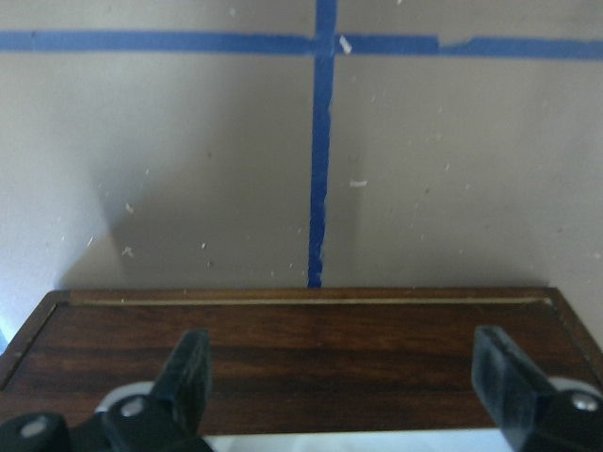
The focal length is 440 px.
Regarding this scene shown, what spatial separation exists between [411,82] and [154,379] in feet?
0.692

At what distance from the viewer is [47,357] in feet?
0.842

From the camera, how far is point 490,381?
0.417ft

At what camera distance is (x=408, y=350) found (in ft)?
0.845

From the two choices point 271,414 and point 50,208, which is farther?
point 50,208

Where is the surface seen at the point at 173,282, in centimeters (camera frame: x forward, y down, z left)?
(30.5, 4.0, 9.4)

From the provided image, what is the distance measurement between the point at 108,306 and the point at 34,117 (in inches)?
4.94

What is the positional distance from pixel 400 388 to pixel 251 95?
174mm

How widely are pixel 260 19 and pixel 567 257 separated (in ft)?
0.793

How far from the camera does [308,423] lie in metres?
0.217

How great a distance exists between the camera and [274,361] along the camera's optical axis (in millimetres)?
252

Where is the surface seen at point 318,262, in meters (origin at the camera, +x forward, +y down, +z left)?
(0.293, 0.025, -0.007)

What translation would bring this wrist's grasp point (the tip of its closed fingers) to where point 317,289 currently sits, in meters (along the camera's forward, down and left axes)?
(0.141, 0.006, 0.005)

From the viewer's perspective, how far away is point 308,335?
26.8cm

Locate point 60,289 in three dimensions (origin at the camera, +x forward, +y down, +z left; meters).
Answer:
(0.309, 0.046, 0.175)

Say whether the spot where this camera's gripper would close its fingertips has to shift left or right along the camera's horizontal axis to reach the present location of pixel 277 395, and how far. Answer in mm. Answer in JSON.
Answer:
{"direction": "left", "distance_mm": 28}

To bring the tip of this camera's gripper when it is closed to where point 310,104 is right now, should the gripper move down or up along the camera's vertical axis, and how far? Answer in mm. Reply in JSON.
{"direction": "up", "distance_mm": 102}

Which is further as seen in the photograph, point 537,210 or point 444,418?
point 537,210

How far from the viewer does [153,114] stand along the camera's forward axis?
0.236 m

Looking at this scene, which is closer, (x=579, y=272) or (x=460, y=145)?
(x=460, y=145)

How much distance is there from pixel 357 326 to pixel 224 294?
9.2 cm

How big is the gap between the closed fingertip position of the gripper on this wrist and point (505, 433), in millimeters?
61

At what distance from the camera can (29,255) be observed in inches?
11.50

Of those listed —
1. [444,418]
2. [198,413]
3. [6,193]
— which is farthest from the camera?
[6,193]

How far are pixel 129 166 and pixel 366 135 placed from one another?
13.7cm

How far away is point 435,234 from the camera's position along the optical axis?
280mm

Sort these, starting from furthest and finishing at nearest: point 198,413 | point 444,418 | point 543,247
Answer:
point 543,247
point 444,418
point 198,413
